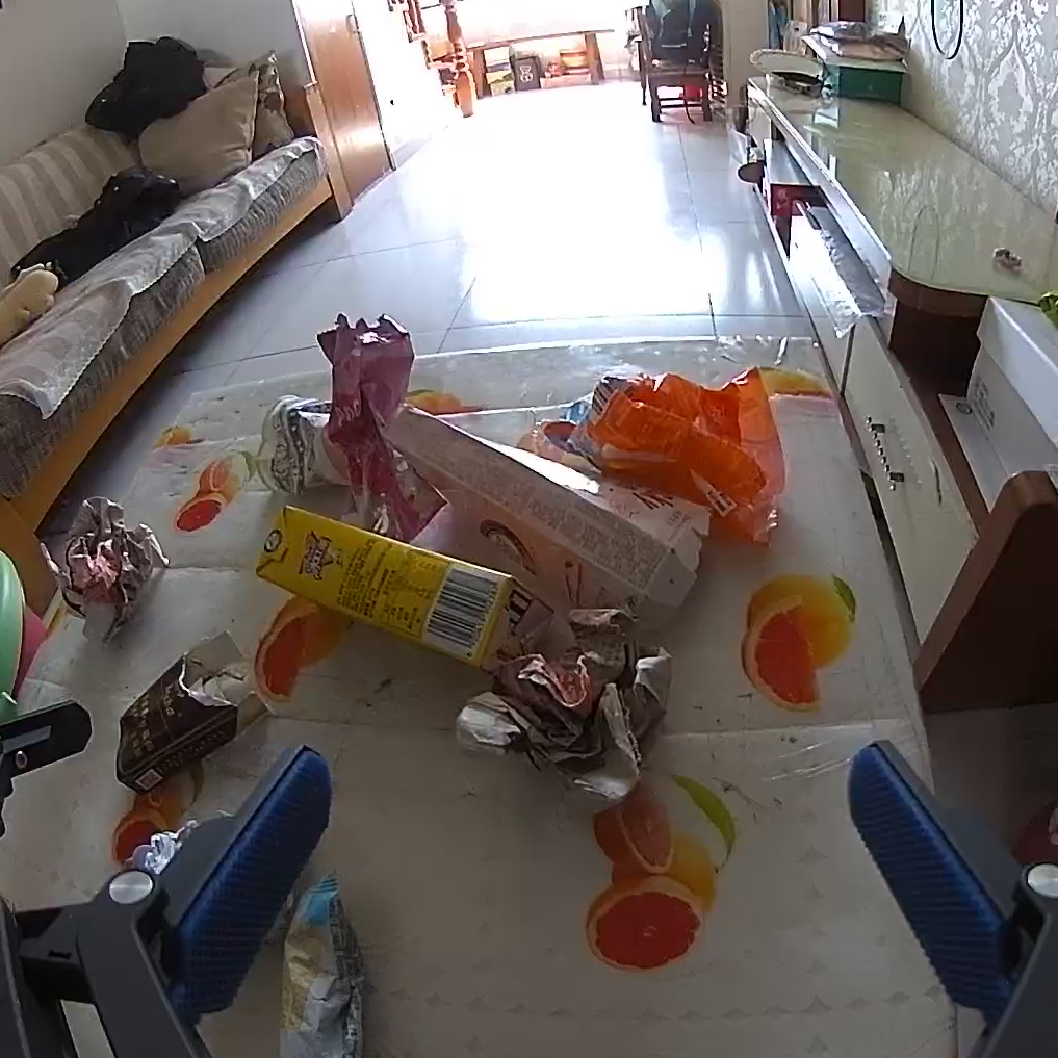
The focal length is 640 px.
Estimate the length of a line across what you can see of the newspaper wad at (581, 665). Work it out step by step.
Actual span ≈ 6.5 cm
Opposite edges: (541, 765), (605, 610)
Span in pixels = √((605 − 541)² + (765 − 610)²) = 168 px
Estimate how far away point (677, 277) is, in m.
1.438
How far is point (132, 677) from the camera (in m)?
0.302
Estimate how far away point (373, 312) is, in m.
1.492
